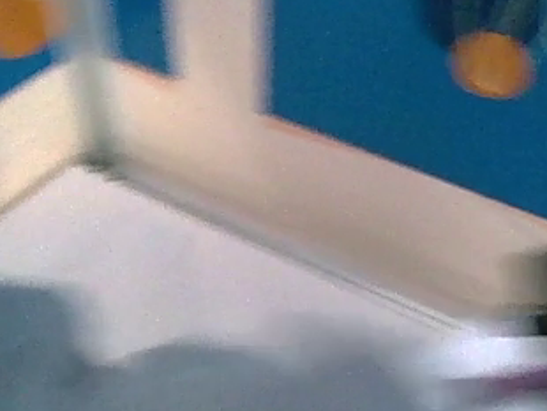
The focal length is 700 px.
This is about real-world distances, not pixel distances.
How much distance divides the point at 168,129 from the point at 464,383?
2.272ft

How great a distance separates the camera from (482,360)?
7.81 inches

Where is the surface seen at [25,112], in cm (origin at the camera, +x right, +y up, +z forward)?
(-27.9, 10.5, 80.0)

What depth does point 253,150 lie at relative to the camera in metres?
0.784

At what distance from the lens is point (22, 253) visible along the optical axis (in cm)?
76.5

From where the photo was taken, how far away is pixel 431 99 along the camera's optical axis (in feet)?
2.047

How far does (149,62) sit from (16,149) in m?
0.180

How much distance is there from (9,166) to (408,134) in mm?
455

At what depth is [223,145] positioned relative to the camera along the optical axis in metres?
0.805

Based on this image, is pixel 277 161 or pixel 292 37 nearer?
pixel 292 37

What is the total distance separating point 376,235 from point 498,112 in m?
0.214

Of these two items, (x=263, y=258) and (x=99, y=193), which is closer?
(x=263, y=258)

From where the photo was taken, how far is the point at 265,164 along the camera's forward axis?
78.6cm

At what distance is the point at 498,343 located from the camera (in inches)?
7.85

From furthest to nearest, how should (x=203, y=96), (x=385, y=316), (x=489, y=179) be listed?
(x=203, y=96)
(x=385, y=316)
(x=489, y=179)

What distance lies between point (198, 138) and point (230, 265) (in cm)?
16.3

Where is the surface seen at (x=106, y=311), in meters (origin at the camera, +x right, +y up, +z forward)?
(-0.167, -0.107, 0.705)

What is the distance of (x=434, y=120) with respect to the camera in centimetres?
63.4

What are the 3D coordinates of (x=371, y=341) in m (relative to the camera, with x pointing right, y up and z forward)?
(0.097, -0.135, 0.681)

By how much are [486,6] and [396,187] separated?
214 mm

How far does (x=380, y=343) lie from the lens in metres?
0.680

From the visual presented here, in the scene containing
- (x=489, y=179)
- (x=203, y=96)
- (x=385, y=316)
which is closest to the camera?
(x=489, y=179)

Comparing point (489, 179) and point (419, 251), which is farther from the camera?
point (419, 251)
